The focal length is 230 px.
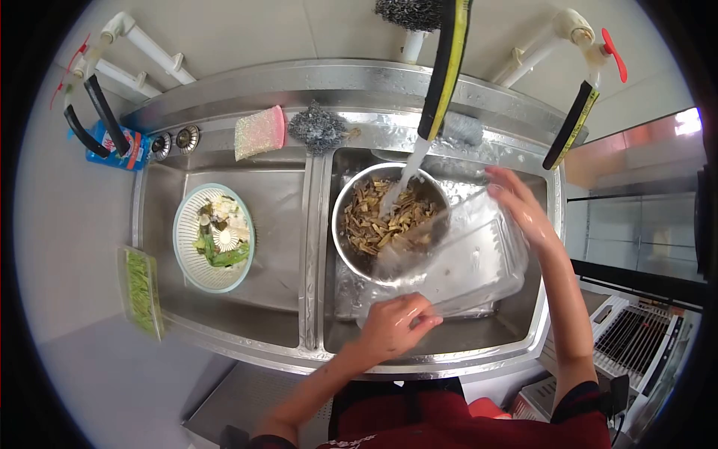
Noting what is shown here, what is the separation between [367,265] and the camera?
584 millimetres

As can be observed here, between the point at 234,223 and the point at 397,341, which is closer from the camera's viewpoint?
the point at 397,341

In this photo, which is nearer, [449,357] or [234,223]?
[449,357]

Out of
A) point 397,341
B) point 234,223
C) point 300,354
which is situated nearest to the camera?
point 397,341

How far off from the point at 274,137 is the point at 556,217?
25.75 inches

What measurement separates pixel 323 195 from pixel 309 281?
6.28 inches

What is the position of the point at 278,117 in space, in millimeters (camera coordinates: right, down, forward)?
(-165, -207, 391)

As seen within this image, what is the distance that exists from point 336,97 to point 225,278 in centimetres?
54.6

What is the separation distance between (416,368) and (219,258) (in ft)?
1.995

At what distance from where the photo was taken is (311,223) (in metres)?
0.410

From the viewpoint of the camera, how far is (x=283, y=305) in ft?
2.025

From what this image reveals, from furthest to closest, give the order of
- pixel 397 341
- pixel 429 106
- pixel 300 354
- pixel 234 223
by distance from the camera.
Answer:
1. pixel 234 223
2. pixel 300 354
3. pixel 397 341
4. pixel 429 106

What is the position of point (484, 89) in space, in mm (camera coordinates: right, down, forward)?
(207, -230, 304)

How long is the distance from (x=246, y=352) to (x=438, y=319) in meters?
0.423

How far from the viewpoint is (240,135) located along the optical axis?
0.389 metres

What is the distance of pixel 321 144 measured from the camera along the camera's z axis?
1.255 ft

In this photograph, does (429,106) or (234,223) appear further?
(234,223)

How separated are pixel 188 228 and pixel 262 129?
0.423m

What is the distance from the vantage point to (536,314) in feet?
1.367

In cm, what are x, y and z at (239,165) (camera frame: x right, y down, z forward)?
(-35.3, -16.5, 57.1)

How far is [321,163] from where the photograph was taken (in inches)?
15.98

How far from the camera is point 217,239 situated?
0.602 m

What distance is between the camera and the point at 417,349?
0.470 metres
